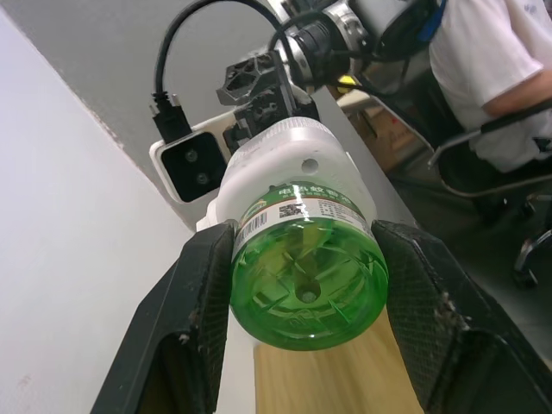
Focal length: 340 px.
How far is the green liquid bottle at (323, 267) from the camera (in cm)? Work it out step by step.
True span ≈ 3.7 cm
Edge pixels: (233, 263), (386, 270)
Apparent span = √((386 - 233)² + (270 - 263)²) = 153 px
Depth = focal length × true span / apparent span = 340 × 3.7 / 153 = 8.2 cm
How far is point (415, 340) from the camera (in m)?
0.072
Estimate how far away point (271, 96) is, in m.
0.171
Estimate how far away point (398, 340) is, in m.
0.081
